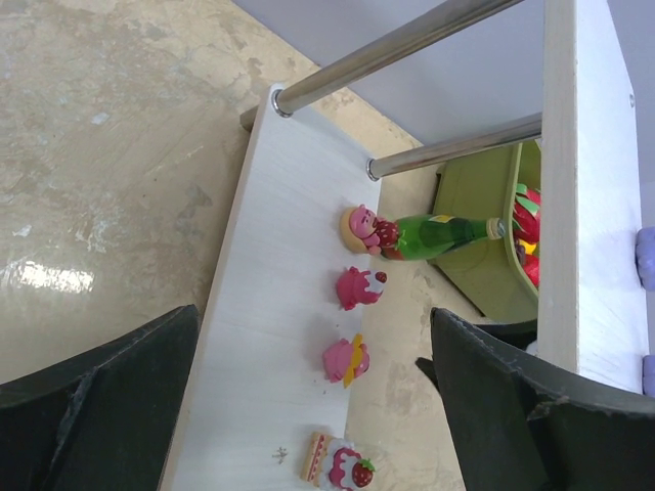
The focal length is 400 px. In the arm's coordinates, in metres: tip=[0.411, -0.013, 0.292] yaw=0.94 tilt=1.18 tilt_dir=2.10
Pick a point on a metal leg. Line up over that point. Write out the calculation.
Metal leg: pixel (444, 25)
Spot straight below the gripper: (94, 315)
Offset right in the image ~ 0.145 m
Offset up in the image ~ 0.216 m
Image right, in the arm's axes = (cos(yaw), sin(yaw)) = (cos(0.94), sin(0.94)) = (0.590, 0.808)
Image up, in the arm's axes = (-sin(yaw), cos(yaw)) = (-0.808, 0.590)
Move = offset right * image right + offset up * image up = 0.145 * (0.590, 0.808) + 0.216 * (-0.808, 0.590) = (-0.089, 0.245) m
Goal = tip + move = (0.411, -0.013) + (-0.089, 0.245) = (0.322, 0.232) m
Distance to move = sqrt((-0.089)**2 + 0.245**2) = 0.261 m
Lined up already (within 0.02 m)? 0.261 >= 0.02, so no
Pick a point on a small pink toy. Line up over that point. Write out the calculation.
Small pink toy: pixel (358, 286)
Spot straight below the gripper: (94, 315)
Offset right in the image ~ 0.231 m
Offset up in the image ~ 0.033 m
Image right, in the arm's axes = (cos(yaw), sin(yaw)) = (cos(0.94), sin(0.94)) = (0.590, 0.808)
Image up, in the arm's axes = (-sin(yaw), cos(yaw)) = (-0.808, 0.590)
Move = offset right * image right + offset up * image up = 0.231 * (0.590, 0.808) + 0.033 * (-0.808, 0.590) = (0.110, 0.206) m
Goal = tip + move = (0.411, -0.013) + (0.110, 0.206) = (0.521, 0.193) m
Distance to move = sqrt(0.110**2 + 0.206**2) = 0.234 m
Lined up already (within 0.02 m)? 0.234 >= 0.02, so no
